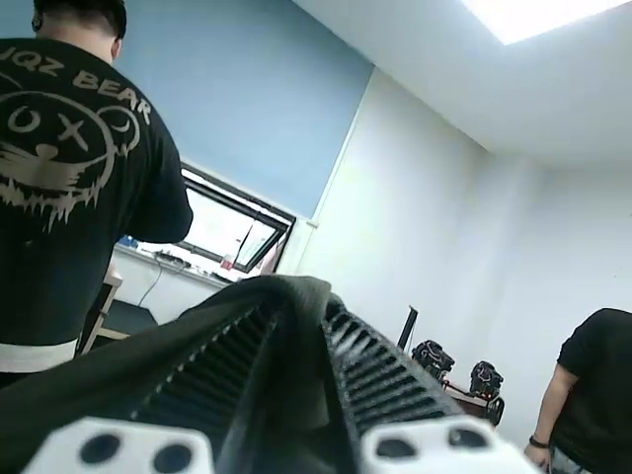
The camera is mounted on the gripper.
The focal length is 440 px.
**Question:** What depth does the camera see the spot at (39, 139) at (meters)? Leave out the unit.
**Answer:** 0.63

**Question:** Need the farther of the spot at (366, 289) and the spot at (259, 30) from the camera.
**Answer:** spot at (366, 289)

**Question:** Camera-to-spot at (535, 345) range (meters)? Leave out the unit.
**Answer:** 2.80

